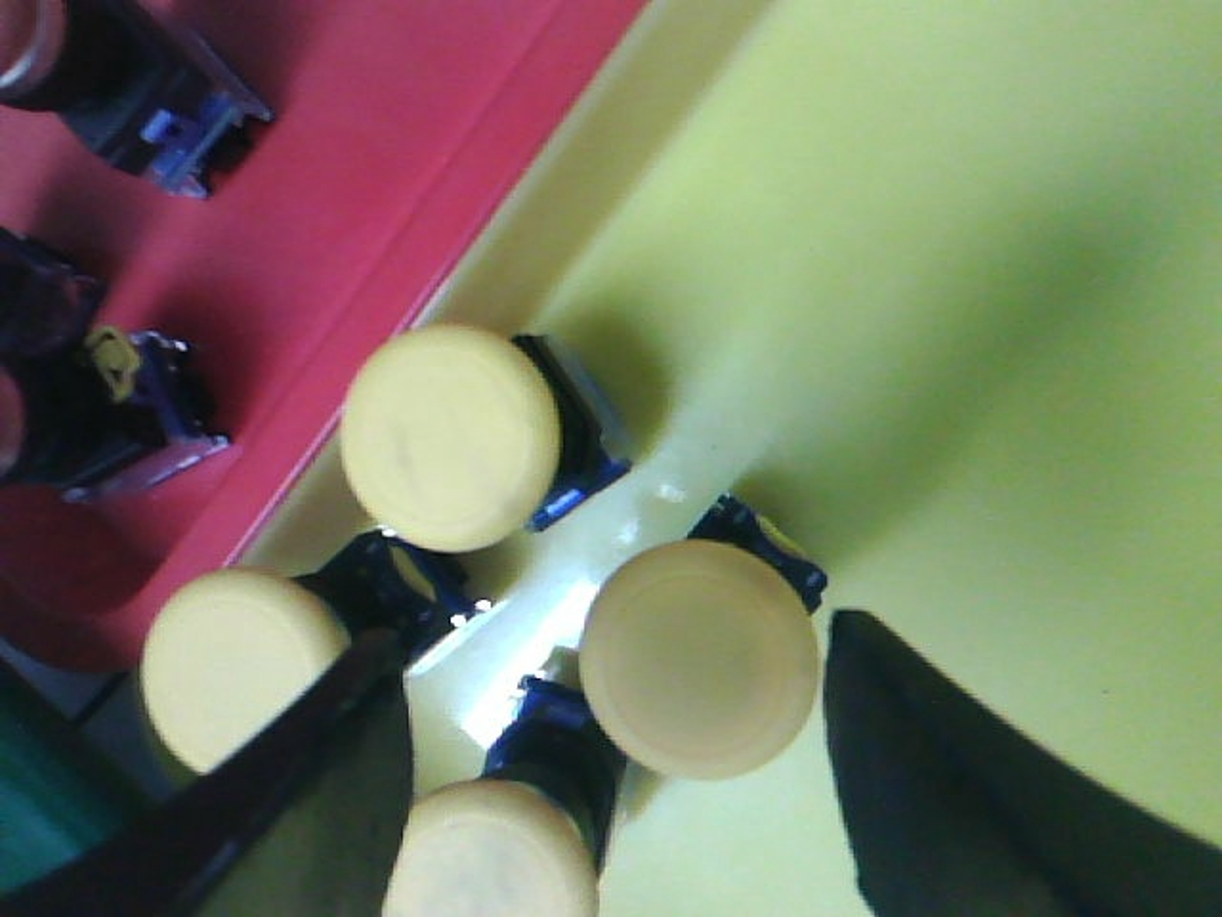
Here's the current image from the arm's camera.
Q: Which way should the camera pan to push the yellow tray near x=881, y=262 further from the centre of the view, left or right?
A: left
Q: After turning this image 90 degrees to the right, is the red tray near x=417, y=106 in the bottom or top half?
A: top
